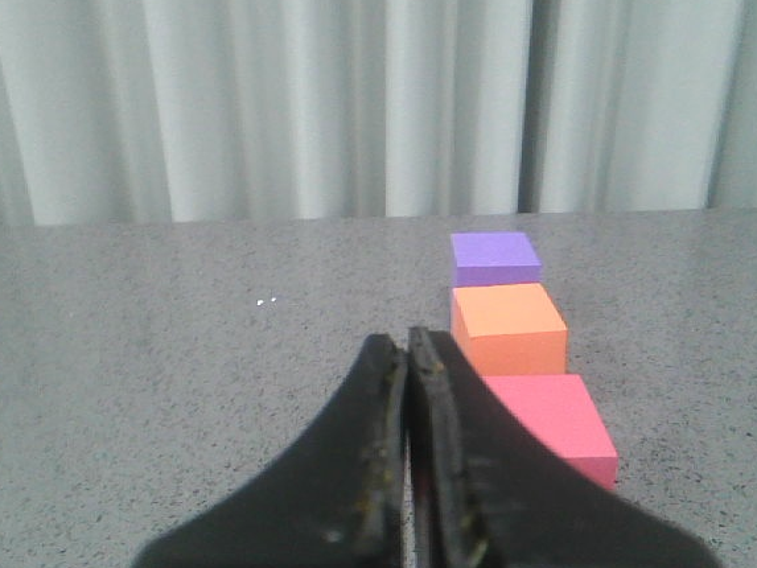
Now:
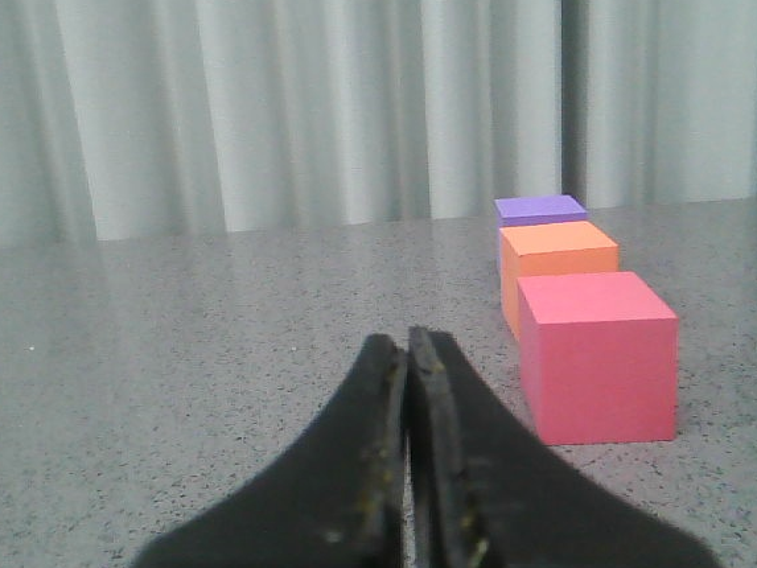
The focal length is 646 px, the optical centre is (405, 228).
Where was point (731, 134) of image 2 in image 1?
[686, 149]
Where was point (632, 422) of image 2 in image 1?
hidden
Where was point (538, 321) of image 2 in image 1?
hidden
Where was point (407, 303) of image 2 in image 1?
[358, 345]
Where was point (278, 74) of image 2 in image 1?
[229, 61]
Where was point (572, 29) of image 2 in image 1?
[539, 34]
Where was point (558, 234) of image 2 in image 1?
[510, 304]
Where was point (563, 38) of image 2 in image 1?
[529, 43]
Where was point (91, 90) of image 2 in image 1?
[24, 71]
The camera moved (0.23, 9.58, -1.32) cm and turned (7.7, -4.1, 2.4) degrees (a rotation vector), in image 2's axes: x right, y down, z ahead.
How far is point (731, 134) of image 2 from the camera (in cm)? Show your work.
In image 1: (686, 149)
Lens distortion: small
With the camera's turn undone = (686, 149) rotated by (-7.7, 4.1, -2.4) degrees = (738, 222)
Disparity in y = 222 - 134 = 88 px
Pixels from centre = 222 - 228 = -6 px
Depth = (focal length * move down - pixels from centre * move ahead) / disparity = (646 * 9.58 - (-6) * (-1.32)) / 88 = (6188.68 - 7.92) / 88 = 6180.76 / 88 = 70.2 cm
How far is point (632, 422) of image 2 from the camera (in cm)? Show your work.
In image 1: hidden, so can't triangulate
Depth by eye: about 29.3 cm
